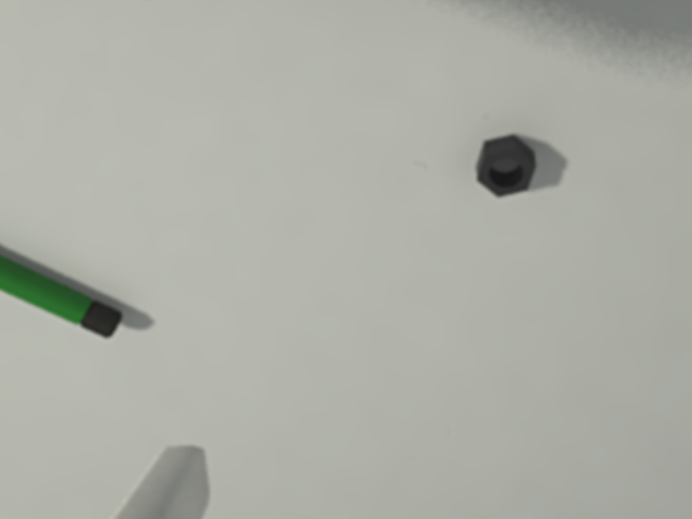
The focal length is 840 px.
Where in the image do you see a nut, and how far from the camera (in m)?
[512, 177], 0.201 m

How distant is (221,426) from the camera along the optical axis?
0.28 meters

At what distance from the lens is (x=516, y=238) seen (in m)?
0.22

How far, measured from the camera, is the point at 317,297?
239 millimetres

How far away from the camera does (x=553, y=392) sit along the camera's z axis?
0.837 feet

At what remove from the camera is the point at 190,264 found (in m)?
0.23

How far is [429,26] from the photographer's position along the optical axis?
18.2 centimetres

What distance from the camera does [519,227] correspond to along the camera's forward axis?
0.705 ft

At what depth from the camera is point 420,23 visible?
18.1 cm
